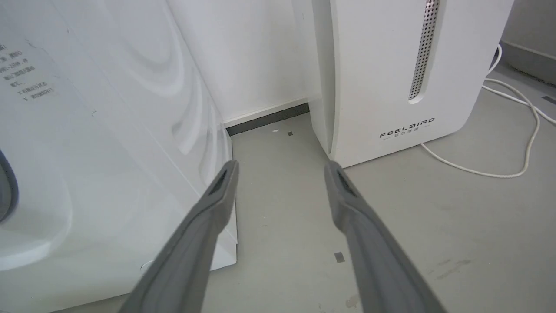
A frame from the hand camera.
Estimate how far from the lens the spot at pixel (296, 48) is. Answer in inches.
27.0 in.
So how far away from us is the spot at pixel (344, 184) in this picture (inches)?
3.7 in.
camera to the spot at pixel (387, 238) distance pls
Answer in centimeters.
7.0 cm.
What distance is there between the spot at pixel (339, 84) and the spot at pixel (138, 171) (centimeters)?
35.8 cm.
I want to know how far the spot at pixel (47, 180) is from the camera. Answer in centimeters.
24.8 cm.
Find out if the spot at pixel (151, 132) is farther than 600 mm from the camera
Nope.
